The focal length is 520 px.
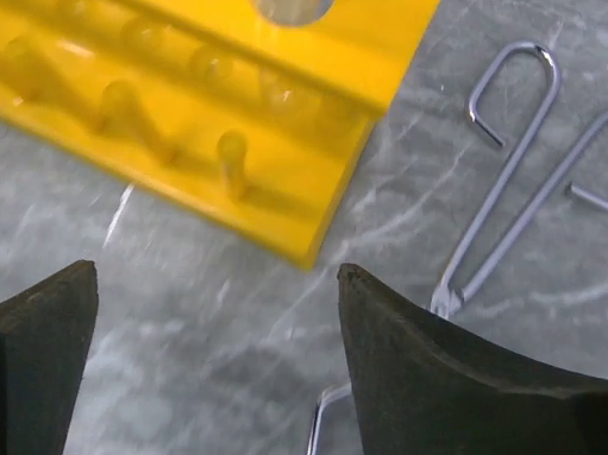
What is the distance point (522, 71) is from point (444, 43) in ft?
0.114

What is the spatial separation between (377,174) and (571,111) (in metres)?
0.085

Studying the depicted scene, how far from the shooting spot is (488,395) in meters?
0.065

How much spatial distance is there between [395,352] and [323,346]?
0.111m

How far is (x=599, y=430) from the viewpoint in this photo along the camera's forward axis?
5.1 cm

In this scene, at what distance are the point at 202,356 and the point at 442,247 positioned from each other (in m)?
0.105

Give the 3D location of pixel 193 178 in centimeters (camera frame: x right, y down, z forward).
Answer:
(-4.4, -1.9, 19.8)

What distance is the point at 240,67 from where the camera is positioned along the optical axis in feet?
0.665

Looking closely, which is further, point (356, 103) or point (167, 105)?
point (167, 105)

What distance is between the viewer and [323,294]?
0.211 meters

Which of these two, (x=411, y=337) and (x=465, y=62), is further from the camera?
(x=465, y=62)

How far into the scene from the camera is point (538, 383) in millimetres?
70

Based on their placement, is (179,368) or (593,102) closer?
(179,368)

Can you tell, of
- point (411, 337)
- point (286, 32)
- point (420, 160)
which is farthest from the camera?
point (420, 160)

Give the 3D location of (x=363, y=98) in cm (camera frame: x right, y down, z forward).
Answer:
(1.4, -3.1, 12.7)

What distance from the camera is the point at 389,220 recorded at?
0.710ft

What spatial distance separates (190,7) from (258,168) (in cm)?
8.1

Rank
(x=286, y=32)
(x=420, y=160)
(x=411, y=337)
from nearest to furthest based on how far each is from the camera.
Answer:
(x=411, y=337)
(x=286, y=32)
(x=420, y=160)

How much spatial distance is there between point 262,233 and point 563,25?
0.158 m

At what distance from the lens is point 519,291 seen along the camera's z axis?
8.55 inches

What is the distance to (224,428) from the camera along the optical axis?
201 mm

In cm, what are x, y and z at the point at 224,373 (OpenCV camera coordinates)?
(-3.2, 5.8, 20.4)

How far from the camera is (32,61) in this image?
140 millimetres
